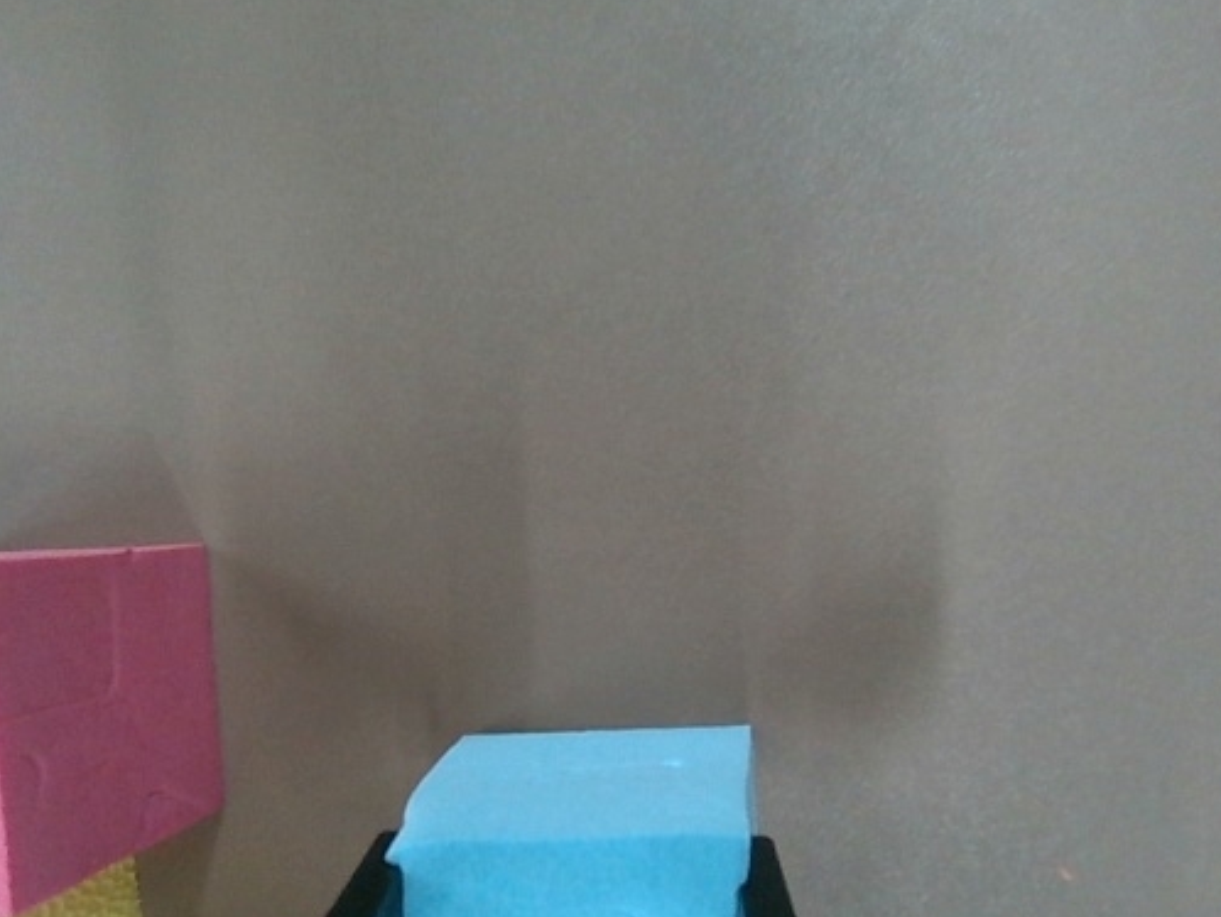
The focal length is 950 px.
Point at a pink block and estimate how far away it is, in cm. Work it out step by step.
Location: (28, 695)
Endpoints: (19, 555), (34, 903)
Apparent size = sqrt((34 - 19)^2 + (903 - 555)^2) = 348 px
Physical size: about 5.8 cm
Depth = focal length * physical size / apparent size = 950 * 5.8 / 348 = 15.8 cm
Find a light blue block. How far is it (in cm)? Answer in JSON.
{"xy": [572, 866], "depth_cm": 14.1}
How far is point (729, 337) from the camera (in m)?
0.19
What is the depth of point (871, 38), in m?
0.18
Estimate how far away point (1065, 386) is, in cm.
17.8
